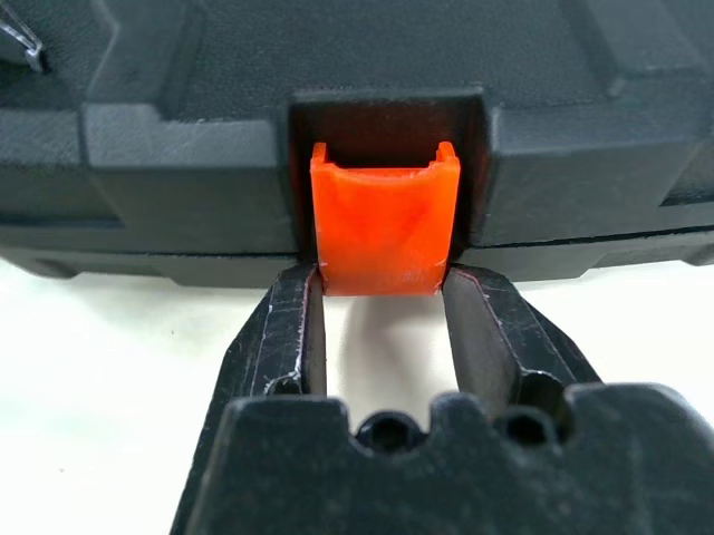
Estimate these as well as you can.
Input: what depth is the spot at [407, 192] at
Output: about 3.4 inches
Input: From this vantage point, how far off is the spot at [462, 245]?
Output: about 4.0 inches
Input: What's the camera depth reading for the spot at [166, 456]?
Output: about 4.5 inches
